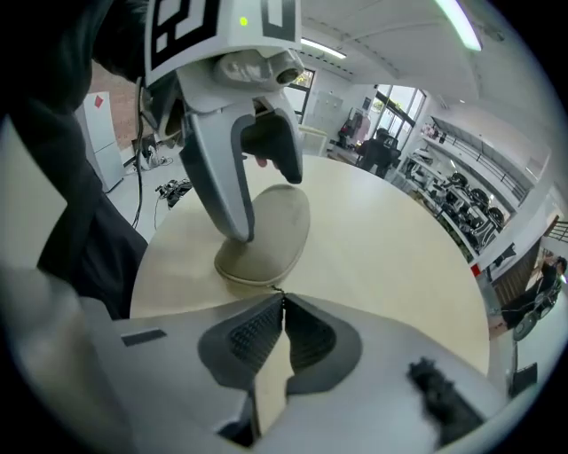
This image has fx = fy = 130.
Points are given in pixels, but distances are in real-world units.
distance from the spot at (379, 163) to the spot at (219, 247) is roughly 2422 mm
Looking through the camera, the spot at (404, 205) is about 440 mm away.
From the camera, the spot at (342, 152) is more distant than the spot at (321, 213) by 3893 mm.
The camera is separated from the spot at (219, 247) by 160 mm.
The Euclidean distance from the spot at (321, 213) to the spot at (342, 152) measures 5078 mm.
